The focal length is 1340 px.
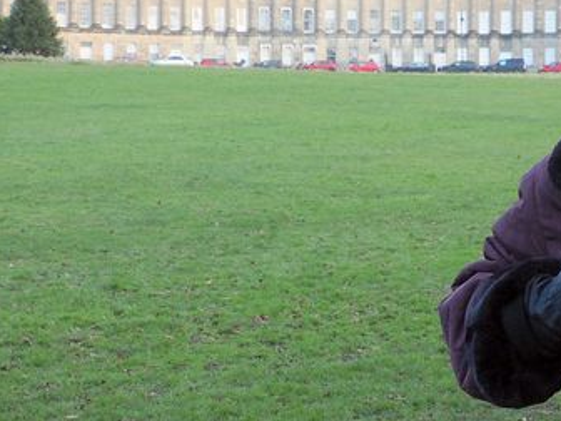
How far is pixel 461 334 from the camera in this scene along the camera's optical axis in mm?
3196

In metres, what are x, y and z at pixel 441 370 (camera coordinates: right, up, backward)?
(1.20, -1.19, -10.01)

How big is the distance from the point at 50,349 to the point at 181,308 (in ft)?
5.42

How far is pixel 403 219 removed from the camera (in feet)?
55.1

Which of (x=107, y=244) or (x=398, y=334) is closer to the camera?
(x=398, y=334)

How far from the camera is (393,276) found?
43.8 ft

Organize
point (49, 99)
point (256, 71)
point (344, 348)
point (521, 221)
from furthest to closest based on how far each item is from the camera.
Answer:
point (256, 71) > point (49, 99) > point (344, 348) > point (521, 221)

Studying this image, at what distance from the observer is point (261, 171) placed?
72.0 ft

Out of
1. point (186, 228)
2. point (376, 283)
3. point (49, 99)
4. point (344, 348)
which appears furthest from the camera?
point (49, 99)

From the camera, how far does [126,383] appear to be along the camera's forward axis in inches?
386

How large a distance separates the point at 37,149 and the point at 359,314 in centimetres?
1472

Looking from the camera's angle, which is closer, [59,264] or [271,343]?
[271,343]

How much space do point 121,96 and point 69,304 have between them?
93.7 feet

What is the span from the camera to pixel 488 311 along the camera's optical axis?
10.1ft

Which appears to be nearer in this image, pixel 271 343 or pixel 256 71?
pixel 271 343

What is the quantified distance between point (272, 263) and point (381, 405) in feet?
16.5

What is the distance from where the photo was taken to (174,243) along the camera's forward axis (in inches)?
604

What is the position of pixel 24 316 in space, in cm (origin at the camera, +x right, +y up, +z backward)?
(-218, -90, -1181)

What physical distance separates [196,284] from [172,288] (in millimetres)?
248

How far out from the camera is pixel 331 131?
95.4 ft

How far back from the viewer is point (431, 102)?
3925 centimetres

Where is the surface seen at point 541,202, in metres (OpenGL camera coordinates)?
(0.61, 0.02, -3.09)

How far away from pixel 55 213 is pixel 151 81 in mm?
30495
